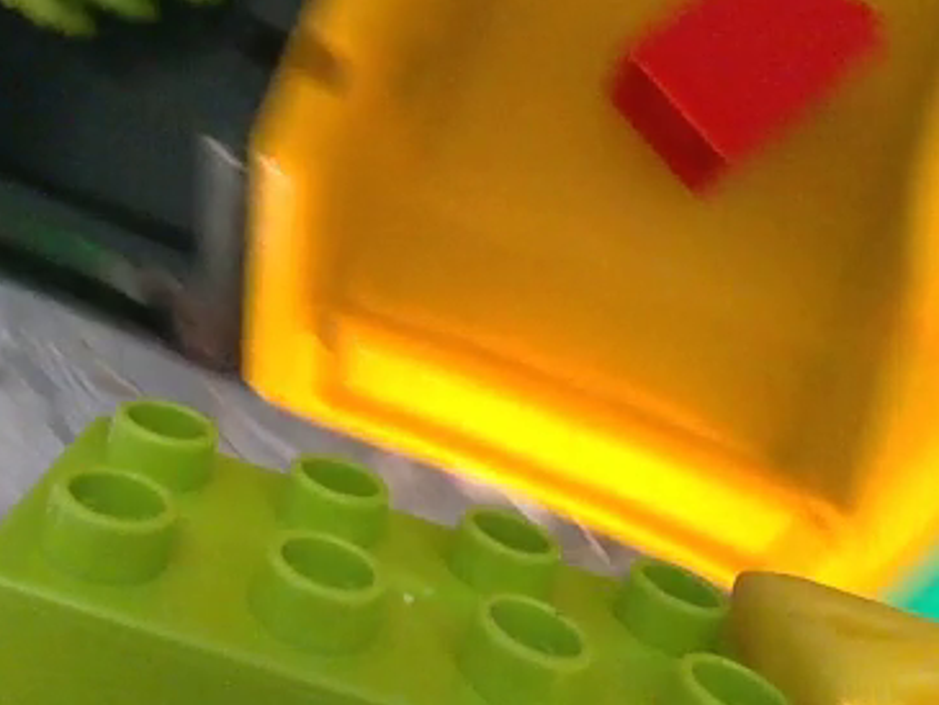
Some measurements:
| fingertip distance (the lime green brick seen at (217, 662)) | 3.5 centimetres |
